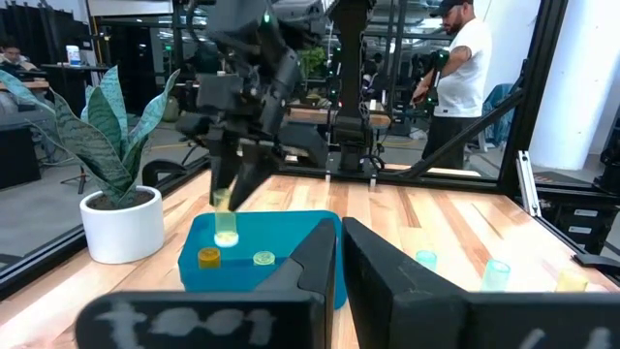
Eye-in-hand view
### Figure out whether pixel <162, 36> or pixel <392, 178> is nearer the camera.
pixel <392, 178>

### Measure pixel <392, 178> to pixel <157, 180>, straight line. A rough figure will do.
21 inches

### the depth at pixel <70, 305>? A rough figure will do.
13 inches

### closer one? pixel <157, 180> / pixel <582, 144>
pixel <157, 180>

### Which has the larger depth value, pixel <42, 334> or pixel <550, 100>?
pixel <550, 100>

